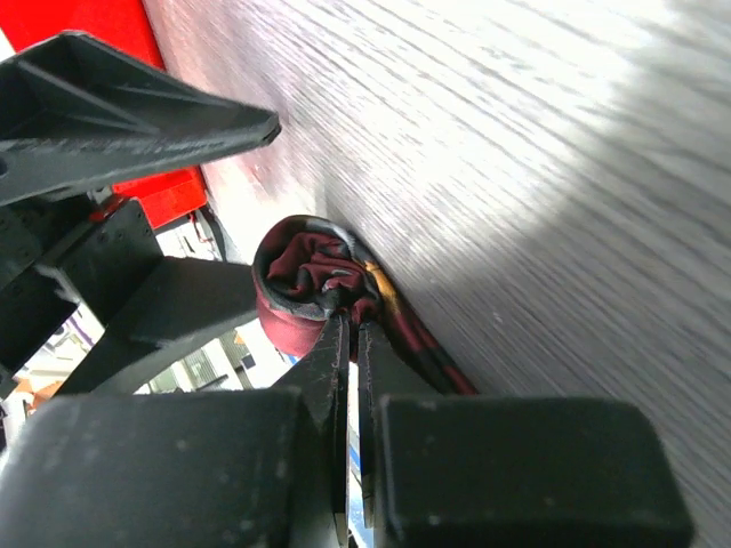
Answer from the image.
Q: gripper to the fabric at <313, 268>: go left or go right?
A: left
